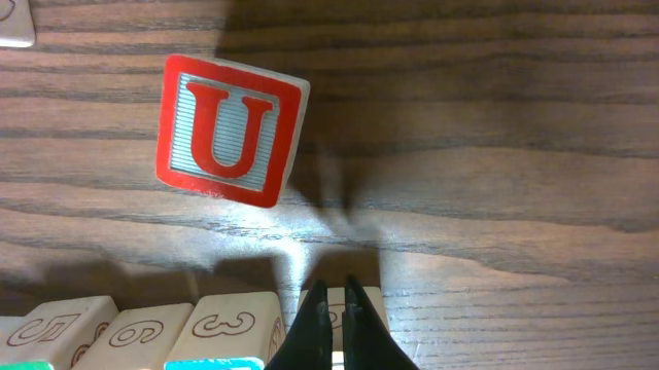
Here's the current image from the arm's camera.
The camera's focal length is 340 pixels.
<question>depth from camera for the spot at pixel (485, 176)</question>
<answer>Somewhere near 4 in.</answer>
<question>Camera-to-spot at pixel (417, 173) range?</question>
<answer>It's 4 in away.</answer>
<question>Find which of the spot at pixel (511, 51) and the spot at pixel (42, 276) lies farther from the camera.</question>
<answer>I think the spot at pixel (42, 276).</answer>
